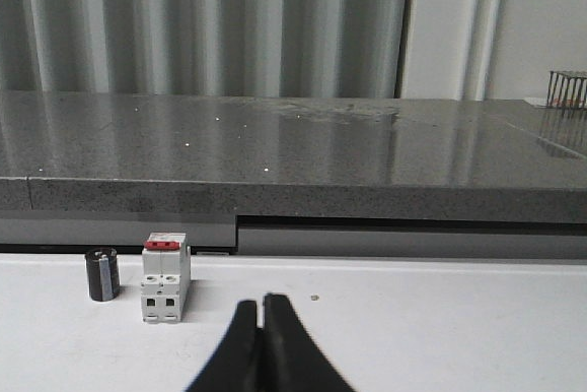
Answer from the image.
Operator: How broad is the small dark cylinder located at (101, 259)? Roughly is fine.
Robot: 3 cm.
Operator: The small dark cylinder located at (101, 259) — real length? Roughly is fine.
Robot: 5 cm.
